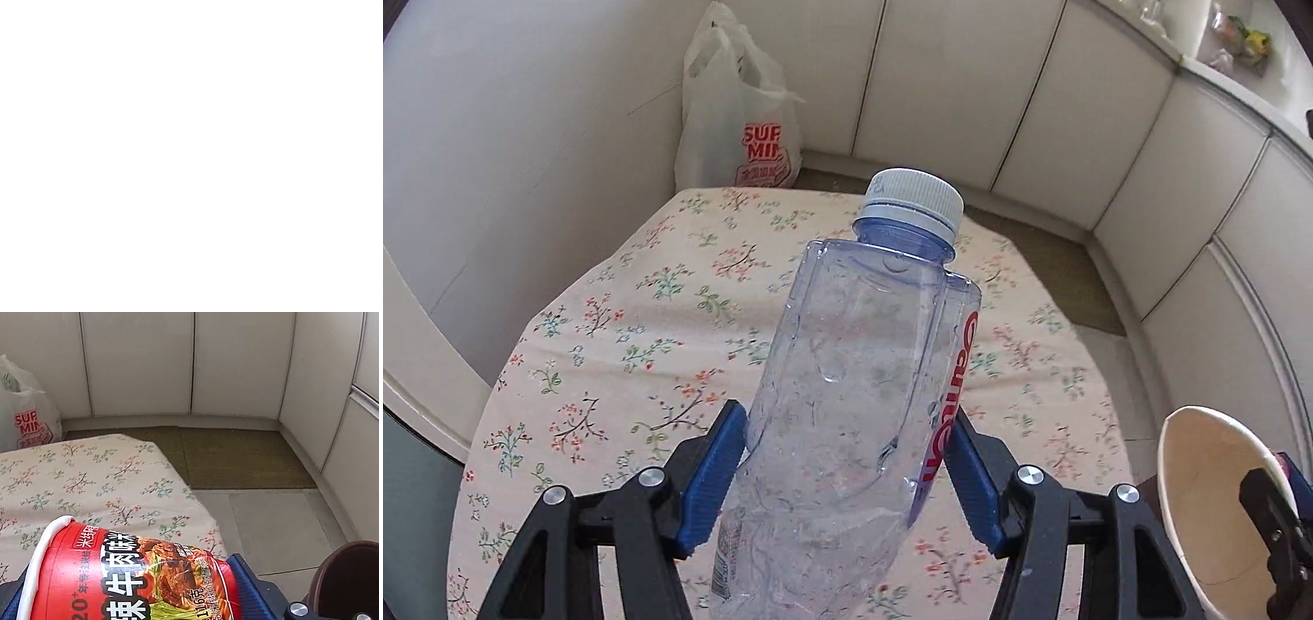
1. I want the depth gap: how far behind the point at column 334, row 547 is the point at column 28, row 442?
10.0 cm
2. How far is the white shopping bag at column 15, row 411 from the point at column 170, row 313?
63.6 cm
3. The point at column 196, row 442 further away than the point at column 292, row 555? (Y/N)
Y
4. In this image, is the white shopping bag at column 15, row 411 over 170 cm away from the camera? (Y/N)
N
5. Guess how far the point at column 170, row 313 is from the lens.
78.6 cm
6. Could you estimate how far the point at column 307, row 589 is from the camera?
55.3 cm
